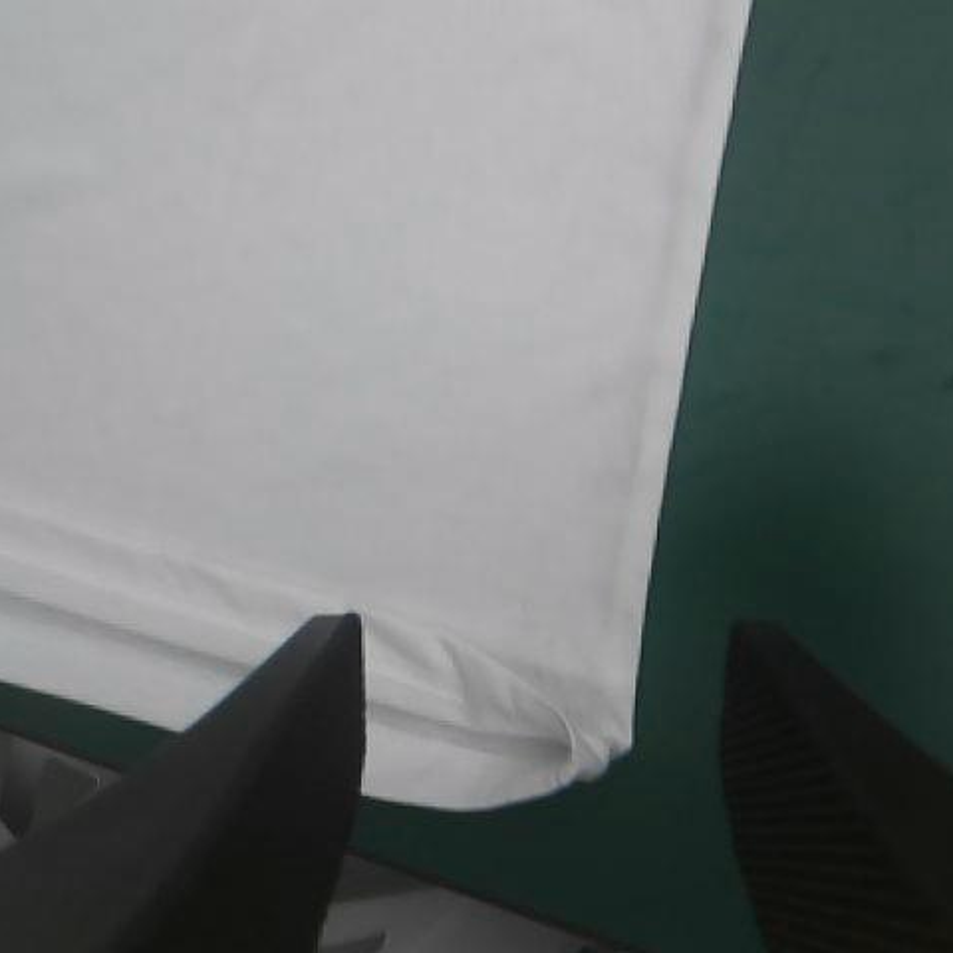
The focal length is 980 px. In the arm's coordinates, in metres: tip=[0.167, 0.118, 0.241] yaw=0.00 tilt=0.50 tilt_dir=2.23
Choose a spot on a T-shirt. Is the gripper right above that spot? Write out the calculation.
T-shirt: pixel (298, 296)
Going straight down, the gripper lands at: (713, 564)
Offset right in the picture: about -0.132 m
Offset up in the picture: about 0.078 m
Picture right, in the arm's axes = (cos(yaw), sin(yaw)) = (cos(0.00), sin(0.00)) = (1.000, 0.000)
Picture up, in the arm's axes = (-sin(yaw), cos(yaw)) = (0.000, 1.000)
Move = offset right * picture right + offset up * picture up = -0.132 * (1.000, 0.000) + 0.078 * (0.000, 1.000) = (-0.132, 0.078) m
Target = tip + move = (0.167, 0.118) + (-0.132, 0.078) = (0.035, 0.196) m
Length of the move = sqrt((-0.132)^2 + 0.078^2) = 0.153 m
Lined up (within 0.02 m)? 0.153 >= 0.02, so no
